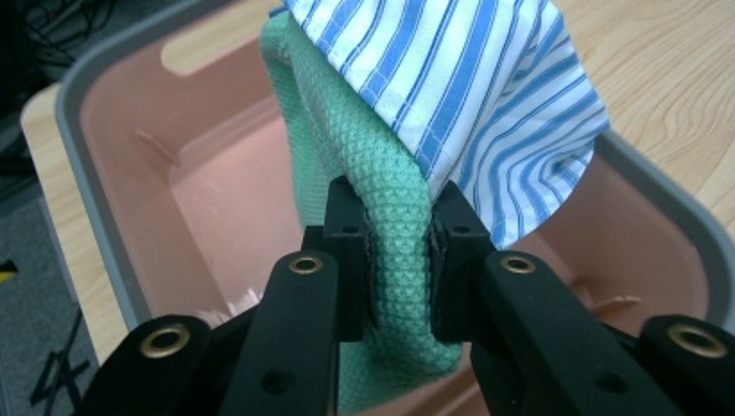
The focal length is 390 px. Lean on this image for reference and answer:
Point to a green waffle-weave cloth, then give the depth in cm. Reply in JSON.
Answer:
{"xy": [384, 203], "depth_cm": 9.1}

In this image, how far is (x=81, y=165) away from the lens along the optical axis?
177 millimetres

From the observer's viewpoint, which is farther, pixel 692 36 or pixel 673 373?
pixel 692 36

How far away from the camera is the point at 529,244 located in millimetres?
223

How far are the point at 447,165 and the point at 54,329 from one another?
1.012 metres

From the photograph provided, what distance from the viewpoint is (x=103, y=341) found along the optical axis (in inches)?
8.89

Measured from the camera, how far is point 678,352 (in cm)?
5.8

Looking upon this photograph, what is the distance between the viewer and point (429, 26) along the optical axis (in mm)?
101

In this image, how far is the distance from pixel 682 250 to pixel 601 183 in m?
0.037

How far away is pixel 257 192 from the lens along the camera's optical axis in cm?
25.7

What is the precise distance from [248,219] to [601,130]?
0.198 m

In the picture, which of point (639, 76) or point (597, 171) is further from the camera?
point (639, 76)

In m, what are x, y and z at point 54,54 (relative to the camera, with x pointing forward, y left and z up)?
(1.179, 0.963, 0.472)

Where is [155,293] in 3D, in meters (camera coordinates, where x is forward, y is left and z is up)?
(0.165, 0.091, -0.037)

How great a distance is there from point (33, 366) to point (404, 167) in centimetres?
102.3

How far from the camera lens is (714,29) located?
11.15 inches

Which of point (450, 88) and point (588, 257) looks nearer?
point (450, 88)

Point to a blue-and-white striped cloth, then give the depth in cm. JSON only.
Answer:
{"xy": [484, 95], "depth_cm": 10.1}

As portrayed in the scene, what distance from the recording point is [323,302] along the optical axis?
0.065m
